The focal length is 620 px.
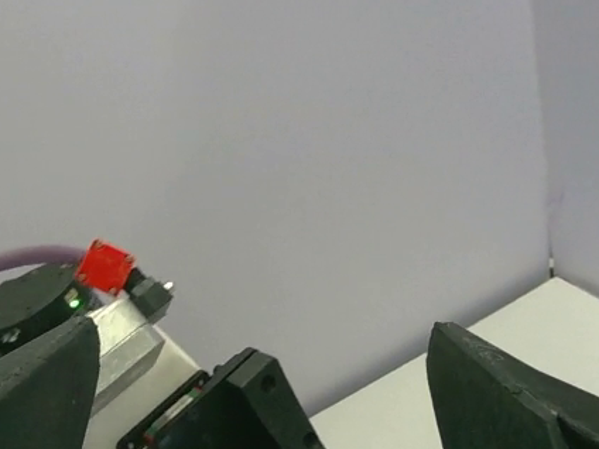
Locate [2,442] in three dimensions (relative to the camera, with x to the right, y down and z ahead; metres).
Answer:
(-0.047, 0.034, 0.093)

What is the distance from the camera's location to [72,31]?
0.609 metres

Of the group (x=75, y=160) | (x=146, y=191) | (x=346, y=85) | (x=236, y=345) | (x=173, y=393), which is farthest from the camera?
(x=236, y=345)

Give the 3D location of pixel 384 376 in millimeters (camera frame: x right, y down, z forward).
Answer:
(132, 237, 952)

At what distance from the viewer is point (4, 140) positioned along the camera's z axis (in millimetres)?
613

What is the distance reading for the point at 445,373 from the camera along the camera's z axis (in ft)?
0.439

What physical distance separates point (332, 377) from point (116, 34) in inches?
22.40

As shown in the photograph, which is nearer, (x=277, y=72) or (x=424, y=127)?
(x=277, y=72)

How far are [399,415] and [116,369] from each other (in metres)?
0.731

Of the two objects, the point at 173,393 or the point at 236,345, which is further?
the point at 236,345

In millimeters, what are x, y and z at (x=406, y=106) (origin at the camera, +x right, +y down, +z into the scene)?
(139, -153, 816)

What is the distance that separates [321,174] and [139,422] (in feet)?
1.880

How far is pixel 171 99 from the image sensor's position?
2.216 feet

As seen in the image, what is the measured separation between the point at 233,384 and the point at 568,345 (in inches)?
31.29

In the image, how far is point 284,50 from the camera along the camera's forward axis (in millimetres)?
714

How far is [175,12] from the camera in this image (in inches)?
25.44

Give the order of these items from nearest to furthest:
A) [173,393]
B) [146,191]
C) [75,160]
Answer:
[173,393] < [75,160] < [146,191]

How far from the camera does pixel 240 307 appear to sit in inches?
31.72

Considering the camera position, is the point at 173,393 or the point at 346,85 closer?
the point at 173,393

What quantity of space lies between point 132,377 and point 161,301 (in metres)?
0.032

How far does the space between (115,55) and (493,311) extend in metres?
0.721

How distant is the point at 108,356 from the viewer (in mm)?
212

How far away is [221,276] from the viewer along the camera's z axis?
0.777 m
